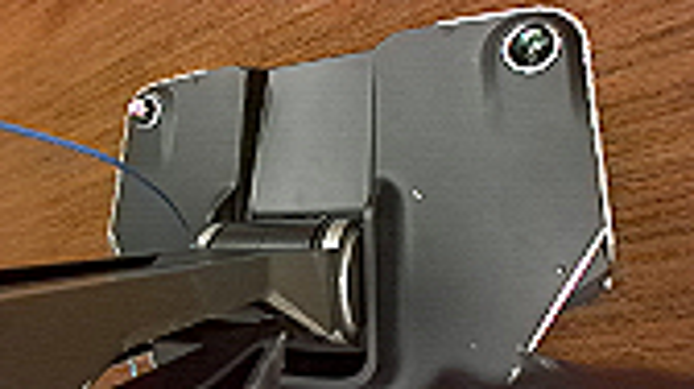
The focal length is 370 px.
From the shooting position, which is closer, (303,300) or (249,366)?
(249,366)

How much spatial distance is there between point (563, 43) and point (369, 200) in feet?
0.874

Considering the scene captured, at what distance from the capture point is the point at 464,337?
384 mm

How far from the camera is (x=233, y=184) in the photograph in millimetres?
511

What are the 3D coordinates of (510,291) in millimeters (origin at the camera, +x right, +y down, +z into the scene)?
(167, 99, 380)

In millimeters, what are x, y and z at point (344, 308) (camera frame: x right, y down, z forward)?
(-1, 105, 344)

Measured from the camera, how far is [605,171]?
383 mm

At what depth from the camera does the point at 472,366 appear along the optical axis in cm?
38.0

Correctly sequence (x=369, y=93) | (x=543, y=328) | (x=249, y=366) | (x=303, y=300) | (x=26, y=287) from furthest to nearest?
(x=369, y=93), (x=543, y=328), (x=303, y=300), (x=26, y=287), (x=249, y=366)

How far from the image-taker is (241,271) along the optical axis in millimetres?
246

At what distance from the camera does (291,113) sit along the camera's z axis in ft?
1.783

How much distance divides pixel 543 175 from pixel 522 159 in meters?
0.026

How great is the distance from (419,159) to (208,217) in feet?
0.956

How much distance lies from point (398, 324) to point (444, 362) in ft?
0.191

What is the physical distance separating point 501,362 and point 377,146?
0.263 meters

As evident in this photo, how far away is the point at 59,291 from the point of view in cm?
15.4

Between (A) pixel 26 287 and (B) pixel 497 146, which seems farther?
(B) pixel 497 146

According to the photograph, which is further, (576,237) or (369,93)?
(369,93)

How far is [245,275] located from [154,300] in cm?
7.1

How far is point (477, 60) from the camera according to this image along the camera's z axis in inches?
16.81

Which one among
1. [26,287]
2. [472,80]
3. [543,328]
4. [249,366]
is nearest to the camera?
[249,366]

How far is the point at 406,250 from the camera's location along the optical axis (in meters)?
0.407

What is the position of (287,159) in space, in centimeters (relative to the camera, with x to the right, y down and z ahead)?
(-8.4, -5.0, 52.8)
